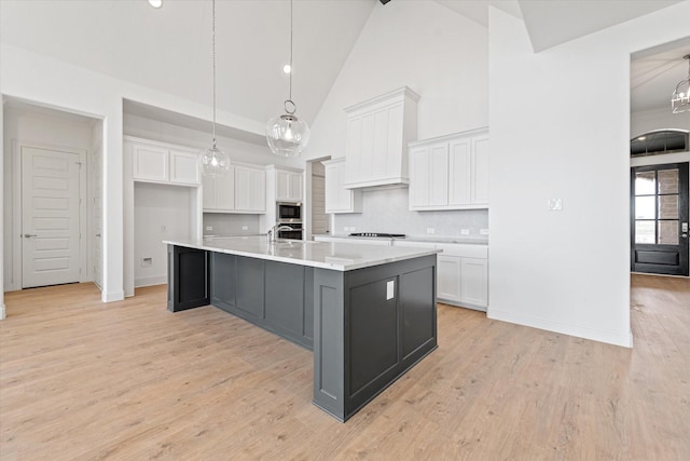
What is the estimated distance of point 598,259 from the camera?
9.62 feet

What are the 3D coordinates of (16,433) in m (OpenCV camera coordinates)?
(-1.79, 1.11, 1.66)

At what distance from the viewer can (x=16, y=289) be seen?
5035 millimetres

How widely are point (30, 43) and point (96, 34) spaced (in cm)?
71

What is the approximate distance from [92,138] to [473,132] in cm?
674

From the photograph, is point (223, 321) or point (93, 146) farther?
point (93, 146)

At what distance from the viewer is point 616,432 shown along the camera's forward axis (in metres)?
1.67

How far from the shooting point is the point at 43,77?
3855mm

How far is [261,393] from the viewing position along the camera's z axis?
2.07m

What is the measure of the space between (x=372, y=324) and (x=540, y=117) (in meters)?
2.91

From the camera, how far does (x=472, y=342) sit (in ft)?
9.57

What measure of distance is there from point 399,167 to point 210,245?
3.02m

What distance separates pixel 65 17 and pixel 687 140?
34.1 ft

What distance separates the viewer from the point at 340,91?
259 inches

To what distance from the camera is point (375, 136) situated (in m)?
5.17

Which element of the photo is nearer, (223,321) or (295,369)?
(295,369)

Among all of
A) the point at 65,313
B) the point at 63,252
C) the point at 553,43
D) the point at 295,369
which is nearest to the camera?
the point at 295,369

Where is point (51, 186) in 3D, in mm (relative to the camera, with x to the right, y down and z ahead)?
(-5170, -778, 5355)

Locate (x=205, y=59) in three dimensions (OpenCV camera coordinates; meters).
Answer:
(-2.25, -2.74, 4.90)

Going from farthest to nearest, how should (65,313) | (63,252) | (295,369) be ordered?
(63,252) → (65,313) → (295,369)

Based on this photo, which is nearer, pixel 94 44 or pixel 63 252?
pixel 94 44

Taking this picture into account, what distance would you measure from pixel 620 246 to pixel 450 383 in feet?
6.98

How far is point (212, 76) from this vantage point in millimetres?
5184
